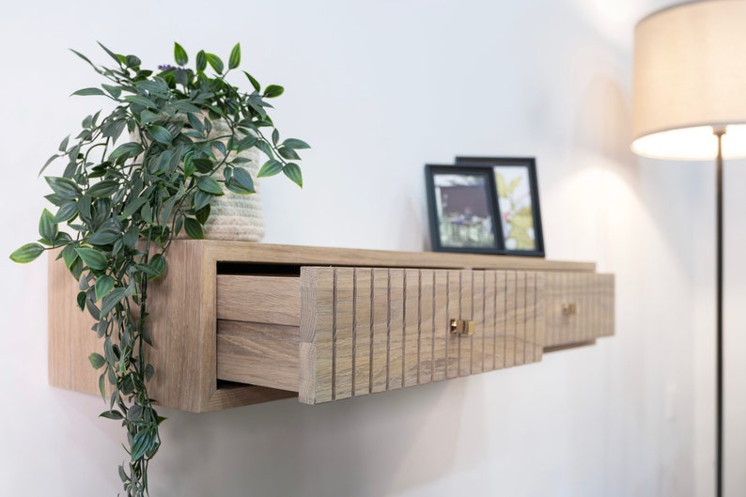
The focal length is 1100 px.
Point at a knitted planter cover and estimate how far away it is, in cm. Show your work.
Position in the image: (232, 204)
Opposite edges: (224, 121), (237, 240)
Apparent size = √((237 − 224)² + (240 − 121)²) = 120 px
True size ≈ 15.6 cm
Depth = focal length × true size / apparent size = 1100 × 15.6 / 120 = 143.0 cm
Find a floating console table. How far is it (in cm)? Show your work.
Position in the image: (335, 320)
Opposite edges: (49, 339), (613, 306)
Apparent size = √((613 − 49)² + (339 − 306)²) = 565 px
True size ≈ 71.5 cm
Depth = focal length × true size / apparent size = 1100 × 71.5 / 565 = 139.2 cm
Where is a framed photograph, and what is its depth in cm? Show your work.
Position in the image: (515, 202)
Opposite edges: (500, 157), (533, 255)
Apparent size = √((533 − 500)² + (255 − 157)²) = 103 px
True size ≈ 20.3 cm
Depth = focal length × true size / apparent size = 1100 × 20.3 / 103 = 216.8 cm
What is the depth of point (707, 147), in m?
2.698
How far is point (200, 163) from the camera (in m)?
1.348
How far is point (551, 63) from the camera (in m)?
2.591
